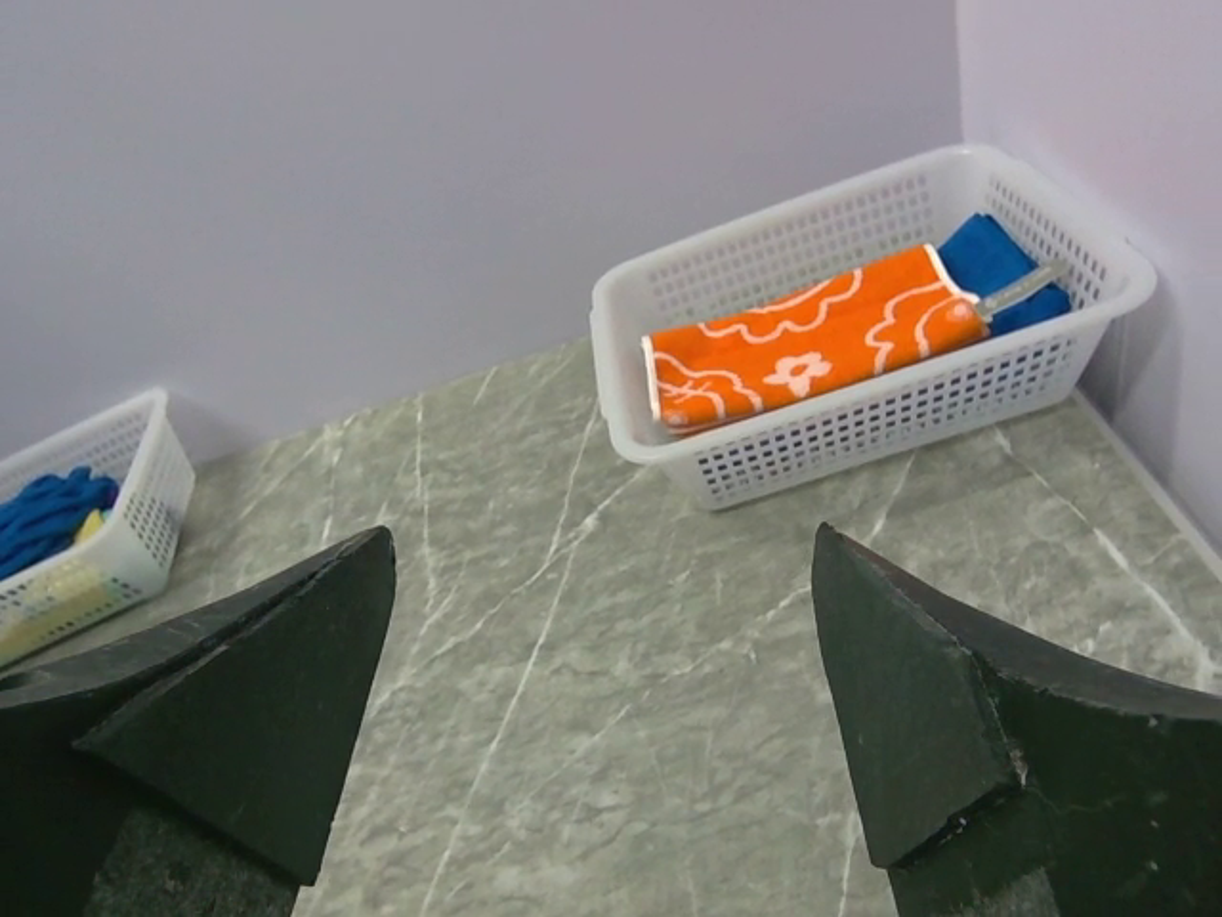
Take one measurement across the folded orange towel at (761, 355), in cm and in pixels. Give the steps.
True size ≈ 24.3 cm
Opposite edges: (650, 393), (960, 290)
Size in the image = sqrt((960 - 650)^2 + (393 - 290)^2) = 327 px
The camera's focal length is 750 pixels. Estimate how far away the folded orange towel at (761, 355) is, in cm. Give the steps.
Depth = focal length * true size / size in the image = 750 * 24.3 / 327 = 55.7 cm
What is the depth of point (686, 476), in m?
0.517
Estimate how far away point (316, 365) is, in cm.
81.9
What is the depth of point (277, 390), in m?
0.839
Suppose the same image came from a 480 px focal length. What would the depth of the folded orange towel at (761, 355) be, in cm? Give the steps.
Depth = focal length * true size / size in the image = 480 * 24.3 / 327 = 35.7 cm
